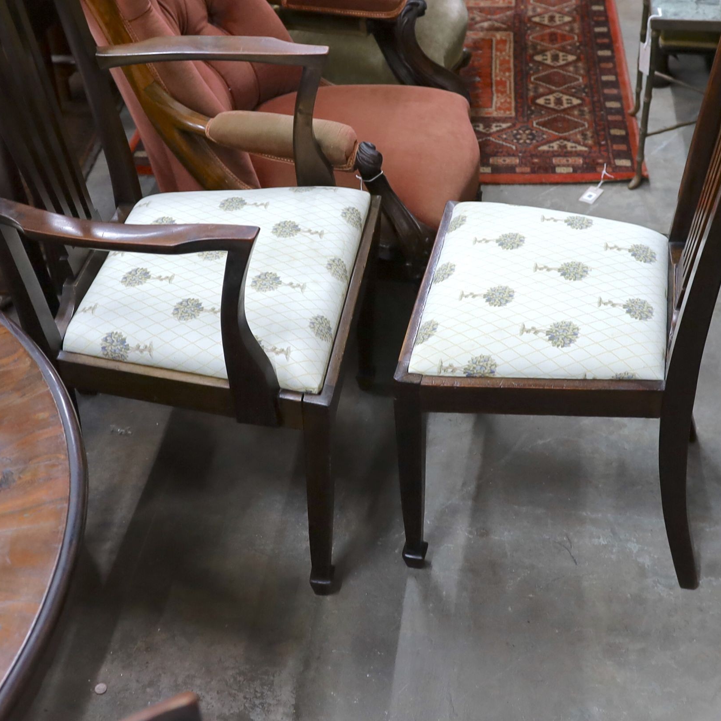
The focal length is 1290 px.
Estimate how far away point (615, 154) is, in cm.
276.9
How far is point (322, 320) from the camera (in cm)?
174.9
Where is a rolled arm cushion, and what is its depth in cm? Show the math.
Location: (281, 135)
Edge pixels: (207, 125), (358, 147)
Size in the image = √((358 - 207)² + (147 - 125)²) = 153 px
Actual size ≈ 23.2 cm
Distance = focal length × actual size / size in the image = 1290 × 23.2 / 153 = 195.6 cm
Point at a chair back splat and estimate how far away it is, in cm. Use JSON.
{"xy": [9, 85], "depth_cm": 175.3}
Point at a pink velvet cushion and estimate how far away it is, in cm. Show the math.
Location: (402, 142)
Edge pixels: (258, 108), (476, 161)
Size in the image = √((476 - 258)² + (161 - 108)²) = 224 px
Actual size ≈ 38.3 cm
Distance = focal length × actual size / size in the image = 1290 × 38.3 / 224 = 220.6 cm
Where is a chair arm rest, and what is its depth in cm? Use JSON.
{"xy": [171, 242], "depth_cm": 156.2}
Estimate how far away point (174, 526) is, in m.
1.988
